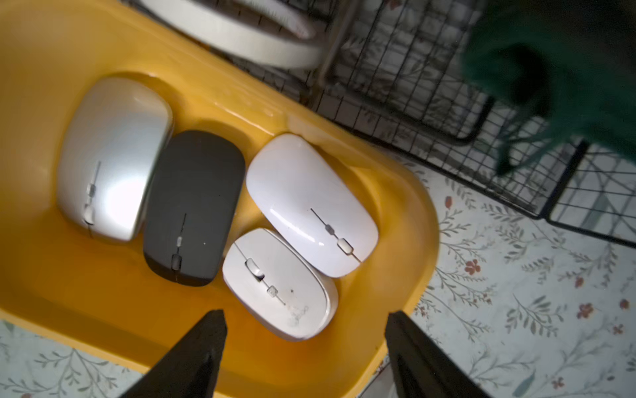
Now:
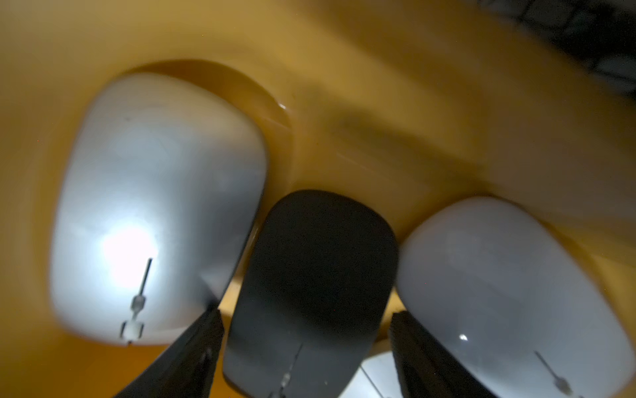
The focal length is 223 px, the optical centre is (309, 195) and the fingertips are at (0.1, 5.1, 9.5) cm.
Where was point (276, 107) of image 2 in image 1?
[177, 92]
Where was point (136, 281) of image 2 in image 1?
[92, 177]
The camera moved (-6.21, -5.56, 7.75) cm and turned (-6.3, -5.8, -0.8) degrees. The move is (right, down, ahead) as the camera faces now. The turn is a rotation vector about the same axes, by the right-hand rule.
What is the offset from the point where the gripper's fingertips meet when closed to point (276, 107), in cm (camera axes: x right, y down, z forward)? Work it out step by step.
In image 1: (177, 92)
Lens distortion: small
Corrected for the turn = (177, 92) rotated by (6.3, 5.8, 0.8) degrees = (201, 65)
Parallax in x = 201 - 276 = -75 px
Pixels from centre = 201 - 309 = -108 px
Depth = (focal length * move right - pixels from centre * move ahead) / parallax = (223 * (-6.21) - (-108) * 7.75) / (-75) = (-1384.83 - (-837)) / (-75) = -547.83 / (-75) = 7.3 cm
Right of the camera: about -1.1 cm
Down from the camera: about -2.7 cm
Offset = (right, down, depth) - fingertips = (-1.1, -2.7, 7.3) - (0.1, 5.1, 9.5) = (-1.2, -7.8, -2.2) cm
If I closed now, would that point be between the fingertips? no
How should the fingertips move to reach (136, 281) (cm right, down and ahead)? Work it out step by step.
In image 1: (92, 177)
Lens distortion: small
Corrected for the turn = (92, 177) rotated by (6.3, 5.8, 0.8) degrees = (130, 152)
Parallax in y = 152 - 281 = -129 px
Pixels from centre = 152 - 195 = -43 px
Depth = (focal length * move down - pixels from centre * move ahead) / parallax = (223 * (-5.56) - (-43) * 7.75) / (-129) = (-1239.88 - (-333.25)) / (-129) = -906.63 / (-129) = 7.0 cm
Right of the camera: about -5.5 cm
Down from the camera: about 2.5 cm
Offset = (right, down, depth) - fingertips = (-5.5, 2.5, 7.0) - (0.1, 5.1, 9.5) = (-5.6, -2.6, -2.5) cm
If I closed now, would that point be between the fingertips? no
